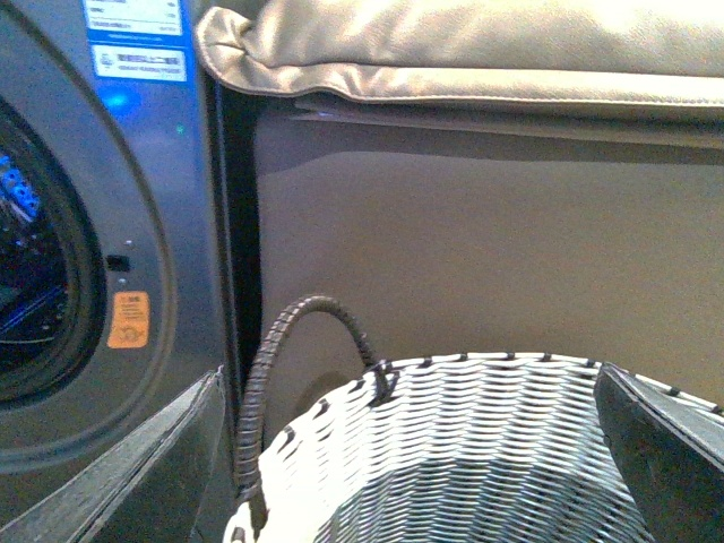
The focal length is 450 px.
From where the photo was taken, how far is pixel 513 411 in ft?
1.350

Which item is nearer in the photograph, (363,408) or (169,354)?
(363,408)

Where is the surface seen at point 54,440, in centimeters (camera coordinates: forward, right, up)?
(48.1, -33.2, -17.7)

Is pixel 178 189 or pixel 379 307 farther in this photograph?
pixel 379 307

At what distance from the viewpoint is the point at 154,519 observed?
73 mm

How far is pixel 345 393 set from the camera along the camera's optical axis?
316mm

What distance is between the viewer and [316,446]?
0.305 meters

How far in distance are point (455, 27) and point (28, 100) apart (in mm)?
313

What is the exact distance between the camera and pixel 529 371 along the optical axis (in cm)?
39.5

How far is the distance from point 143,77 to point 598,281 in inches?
15.69

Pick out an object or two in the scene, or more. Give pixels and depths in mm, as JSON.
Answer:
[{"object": "woven basket", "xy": [476, 453], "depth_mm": 429}]

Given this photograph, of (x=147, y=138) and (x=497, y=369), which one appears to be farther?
(x=497, y=369)

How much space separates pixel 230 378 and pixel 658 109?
42.8cm

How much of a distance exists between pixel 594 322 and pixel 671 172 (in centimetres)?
14.2

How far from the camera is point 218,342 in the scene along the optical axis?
1.379ft

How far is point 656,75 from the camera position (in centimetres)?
31.8

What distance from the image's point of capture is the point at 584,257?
386mm

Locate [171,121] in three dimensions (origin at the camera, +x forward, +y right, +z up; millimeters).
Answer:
(329, -140, 114)
